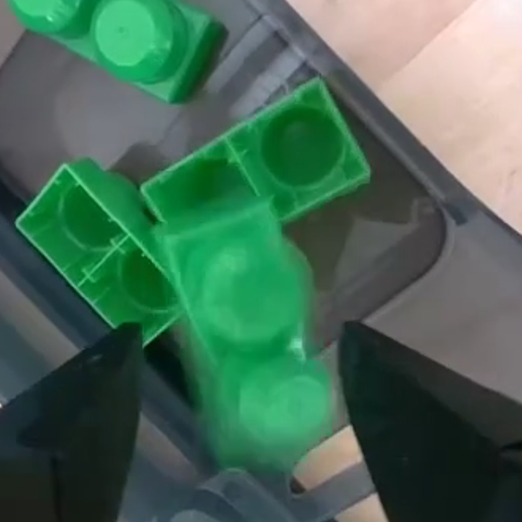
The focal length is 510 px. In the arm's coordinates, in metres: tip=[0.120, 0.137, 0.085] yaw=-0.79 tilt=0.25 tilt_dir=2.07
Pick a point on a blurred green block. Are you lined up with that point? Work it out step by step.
Blurred green block: at (250, 340)
Where the gripper would land: (267, 285)
Error right in the picture ≈ -0.004 m
Error up in the picture ≈ -0.017 m
Picture right, in the arm's axes = (cos(yaw), sin(yaw)) = (cos(-0.79), sin(-0.79)) = (0.704, -0.710)
Picture up, in the arm's axes = (-sin(yaw), cos(yaw)) = (0.710, 0.704)
Move = error right · picture right + error up · picture up = -0.004 · (0.704, -0.710) + (-0.017) · (0.710, 0.704) = (-0.015, -0.009) m
New position = tip + move = (0.120, 0.137) + (-0.015, -0.009) = (0.105, 0.128) m
Length of the move = √((-0.015)² + (-0.009)²) = 0.017 m
Lined up (within 0.02 m)? 0.017 < 0.02, so yes
